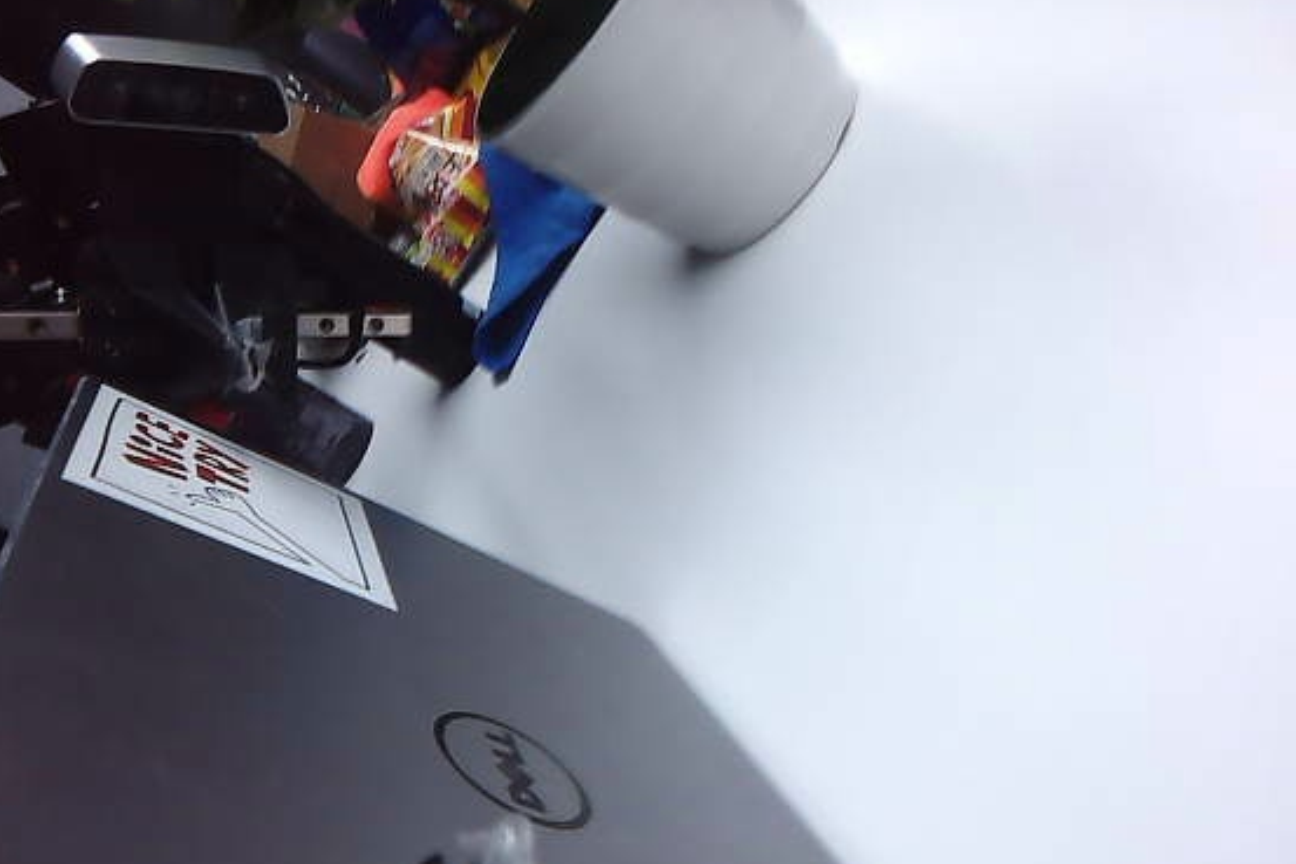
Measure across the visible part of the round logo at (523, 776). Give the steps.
Actual size: about 4.0 cm
Endpoints: (434, 723), (590, 817)
Size in pixels = sqrt((590 - 434)^2 + (817 - 723)^2) = 182 px
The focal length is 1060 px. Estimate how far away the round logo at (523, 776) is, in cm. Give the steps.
Depth = focal length * actual size / size in pixels = 1060 * 4.0 / 182 = 23.3 cm
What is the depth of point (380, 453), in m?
0.851
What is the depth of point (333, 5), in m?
0.404
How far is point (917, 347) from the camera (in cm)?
39.2
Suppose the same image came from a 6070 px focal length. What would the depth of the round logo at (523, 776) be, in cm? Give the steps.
Depth = focal length * actual size / size in pixels = 6070 * 4.0 / 182 = 133.4 cm
